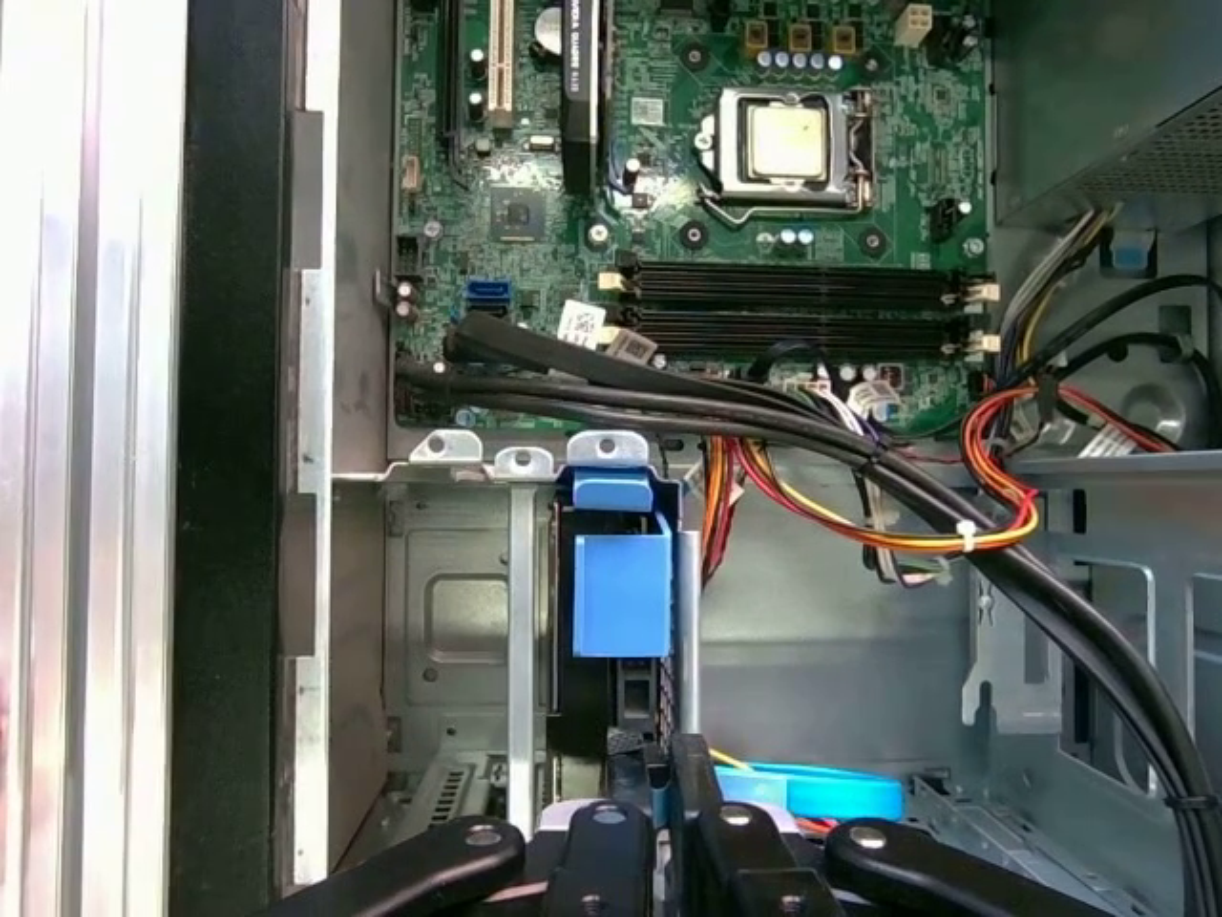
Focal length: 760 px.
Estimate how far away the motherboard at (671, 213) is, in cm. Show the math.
True size ≈ 24.7 cm
Edge pixels: (396, 213), (986, 213)
Apparent size = 986 - 396 = 590 px
Depth = focal length × true size / apparent size = 760 × 24.7 / 590 = 31.8 cm
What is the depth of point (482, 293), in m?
0.298
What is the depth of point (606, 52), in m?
0.239
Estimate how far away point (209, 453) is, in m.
0.140
